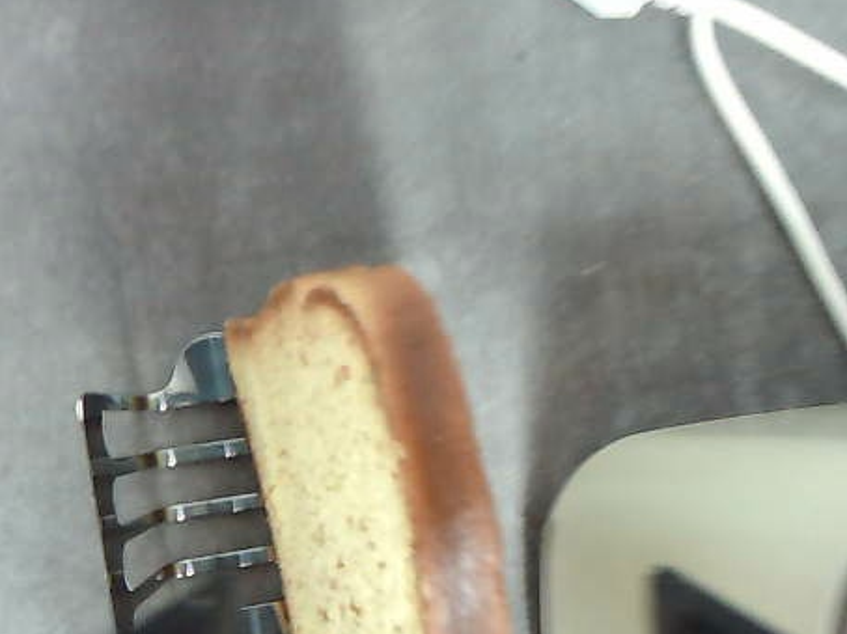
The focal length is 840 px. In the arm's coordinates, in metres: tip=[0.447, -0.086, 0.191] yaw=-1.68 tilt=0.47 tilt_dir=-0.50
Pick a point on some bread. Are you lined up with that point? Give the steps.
Bread: pixel (379, 508)
Where the gripper would land: (414, 576)
Offset right in the picture ≈ -0.005 m
Offset up in the picture ≈ 0.014 m
Picture right, in the arm's axes = (cos(yaw), sin(yaw)) = (cos(-1.68), sin(-1.68)) = (-0.109, -0.994)
Picture up, in the arm's axes = (-sin(yaw), cos(yaw)) = (0.994, -0.109)
Move = offset right * picture right + offset up * picture up = -0.005 * (-0.109, -0.994) + 0.014 * (0.994, -0.109) = (0.014, 0.003) m
New position = tip + move = (0.447, -0.086) + (0.014, 0.003) = (0.461, -0.083) m
Length of the move = sqrt(0.014^2 + 0.003^2) = 0.014 m
Lined up (within 0.02 m)? 0.014 < 0.02, so yes
